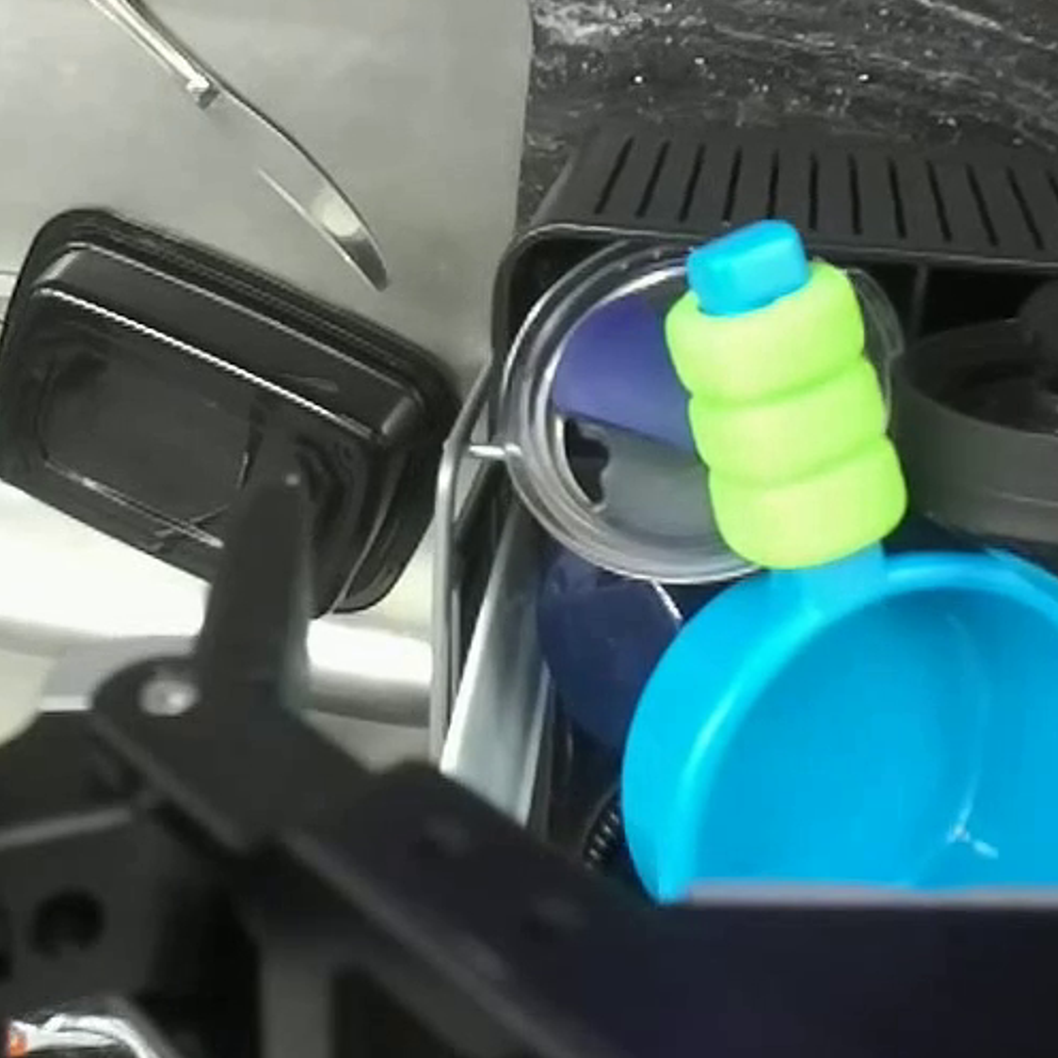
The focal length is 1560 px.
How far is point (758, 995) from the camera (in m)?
0.078
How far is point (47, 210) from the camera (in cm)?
72.3
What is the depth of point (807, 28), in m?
0.491
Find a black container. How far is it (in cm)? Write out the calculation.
Position in the image: (184, 365)
Edges: (156, 556), (273, 279)
Apparent span = √((273 - 156)² + (556 - 279)²) = 301 px
Physical span ≈ 14.5 cm
Distance = focal length × physical span / apparent span = 1560 × 14.5 / 301 = 75.1 cm
